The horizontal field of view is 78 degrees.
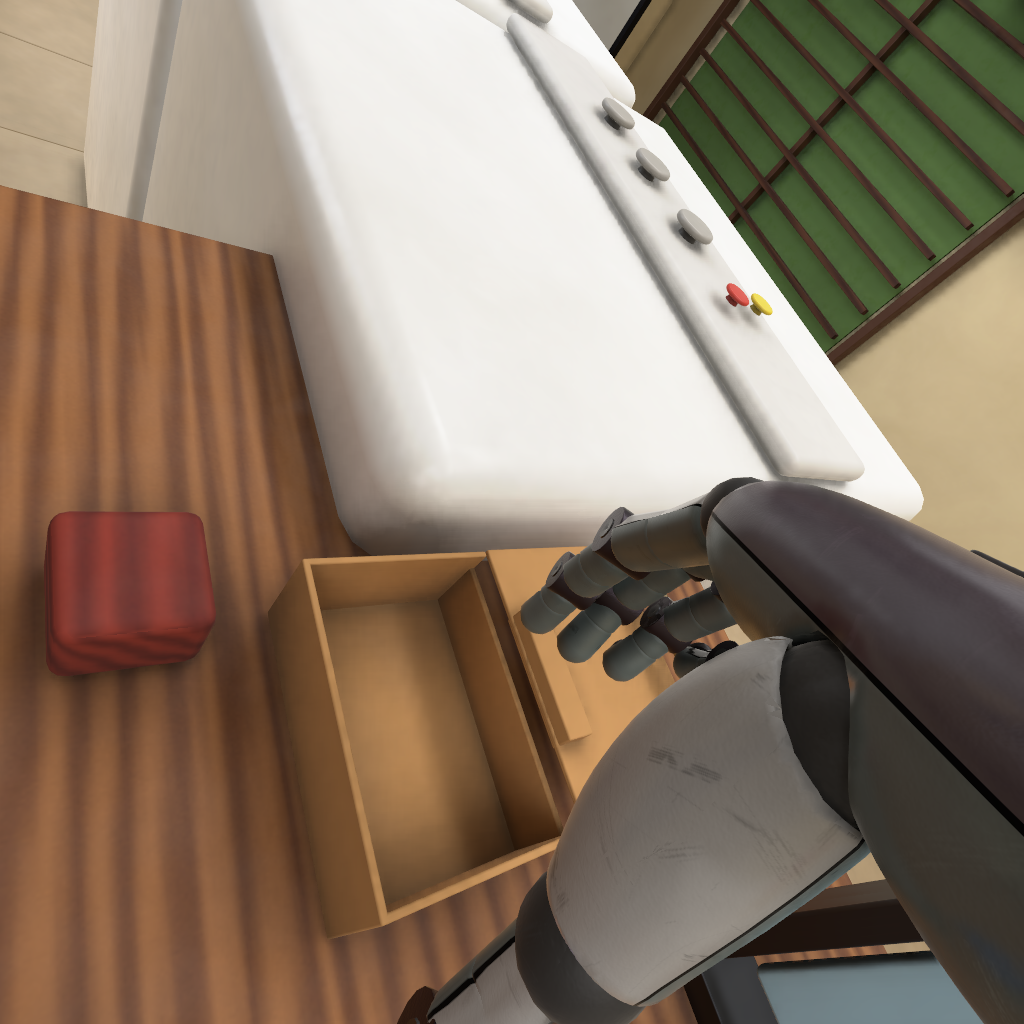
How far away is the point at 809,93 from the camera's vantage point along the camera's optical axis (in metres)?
2.536

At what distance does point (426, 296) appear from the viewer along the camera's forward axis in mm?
361

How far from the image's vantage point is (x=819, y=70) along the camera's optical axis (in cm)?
244.3

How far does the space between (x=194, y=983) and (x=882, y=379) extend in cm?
265.8

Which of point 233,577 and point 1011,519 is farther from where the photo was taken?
point 1011,519

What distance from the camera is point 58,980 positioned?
187 mm

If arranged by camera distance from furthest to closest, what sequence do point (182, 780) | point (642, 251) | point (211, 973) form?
point (642, 251) > point (182, 780) > point (211, 973)

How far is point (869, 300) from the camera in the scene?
235.5 cm

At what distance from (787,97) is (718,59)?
52.6 centimetres

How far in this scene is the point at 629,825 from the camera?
0.271ft

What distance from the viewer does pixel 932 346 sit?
2203mm

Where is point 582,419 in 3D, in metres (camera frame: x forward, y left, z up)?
(0.381, -0.042, 0.056)

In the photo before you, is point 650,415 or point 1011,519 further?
point 1011,519

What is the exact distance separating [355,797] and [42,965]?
9.8 centimetres

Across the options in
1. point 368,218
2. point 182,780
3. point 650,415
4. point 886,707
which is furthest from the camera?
point 650,415

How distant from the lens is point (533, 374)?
0.378 metres

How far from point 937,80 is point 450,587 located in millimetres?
2840

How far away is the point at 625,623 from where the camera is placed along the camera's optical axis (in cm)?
21.7

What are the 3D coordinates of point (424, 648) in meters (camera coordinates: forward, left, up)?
(0.314, 0.043, -0.068)

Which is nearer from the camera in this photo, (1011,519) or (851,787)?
(851,787)

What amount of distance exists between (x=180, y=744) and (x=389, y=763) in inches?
3.26

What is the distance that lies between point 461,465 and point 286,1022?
0.722ft

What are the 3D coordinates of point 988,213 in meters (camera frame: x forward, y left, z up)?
(2.073, -1.559, 0.977)
